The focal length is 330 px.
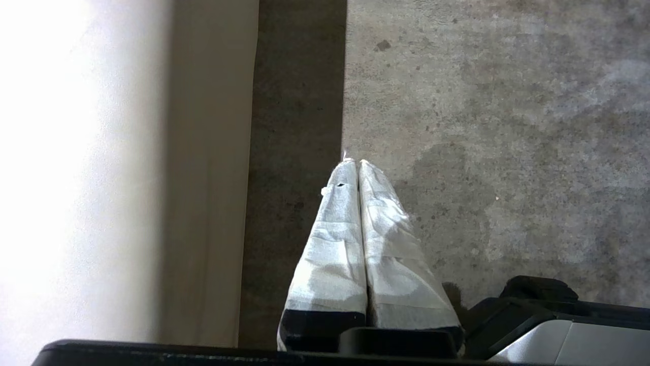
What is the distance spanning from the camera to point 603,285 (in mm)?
585

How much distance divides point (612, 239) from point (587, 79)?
11.47 inches

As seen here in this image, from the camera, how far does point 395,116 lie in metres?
0.601

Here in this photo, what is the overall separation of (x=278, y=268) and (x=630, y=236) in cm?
63.2

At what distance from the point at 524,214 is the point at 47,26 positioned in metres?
0.668

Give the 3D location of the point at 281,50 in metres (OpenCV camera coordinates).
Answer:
(-0.081, -0.256, 0.607)

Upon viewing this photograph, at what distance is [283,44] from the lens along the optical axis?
0.608 m

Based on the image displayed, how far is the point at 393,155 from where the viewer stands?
23.55 inches

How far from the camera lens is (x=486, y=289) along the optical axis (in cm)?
58.7

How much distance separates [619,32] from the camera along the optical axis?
60.0 centimetres

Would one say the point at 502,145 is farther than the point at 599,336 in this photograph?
Yes

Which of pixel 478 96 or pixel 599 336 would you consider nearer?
pixel 599 336

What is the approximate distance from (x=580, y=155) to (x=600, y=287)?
9.35 inches

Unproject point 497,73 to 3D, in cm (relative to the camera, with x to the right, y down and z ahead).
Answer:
(31.6, -21.1, 60.0)

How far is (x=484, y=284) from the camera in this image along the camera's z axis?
0.587 meters

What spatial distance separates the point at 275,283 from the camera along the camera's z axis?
0.592 meters

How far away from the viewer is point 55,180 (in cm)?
17.5

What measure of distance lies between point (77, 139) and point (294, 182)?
43.1 cm

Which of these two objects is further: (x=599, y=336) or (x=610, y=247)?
(x=610, y=247)

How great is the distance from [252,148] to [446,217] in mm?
372

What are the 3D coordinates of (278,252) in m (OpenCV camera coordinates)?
(-0.084, 0.114, 0.594)
